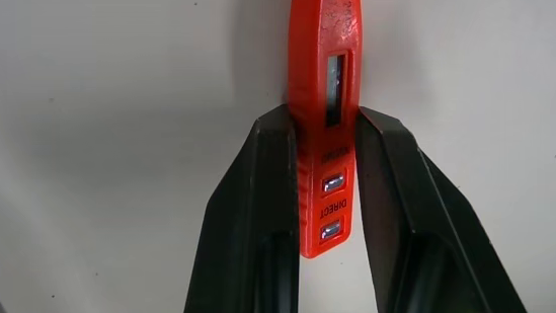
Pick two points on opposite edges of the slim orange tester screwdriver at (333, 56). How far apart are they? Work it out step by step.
Physical size ~ 1.6 cm
Edges: (287, 55), (360, 57)
Apparent size = sqrt((360 - 287)**2 + (57 - 55)**2) = 73 px
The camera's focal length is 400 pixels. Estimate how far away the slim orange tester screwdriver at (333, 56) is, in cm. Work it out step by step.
Depth = focal length * physical size / apparent size = 400 * 1.6 / 73 = 8.8 cm
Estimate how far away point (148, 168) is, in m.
0.097
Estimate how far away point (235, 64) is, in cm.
9.4
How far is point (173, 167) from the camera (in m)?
0.099
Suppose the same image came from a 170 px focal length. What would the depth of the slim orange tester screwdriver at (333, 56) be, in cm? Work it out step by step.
Depth = focal length * physical size / apparent size = 170 * 1.6 / 73 = 3.7 cm
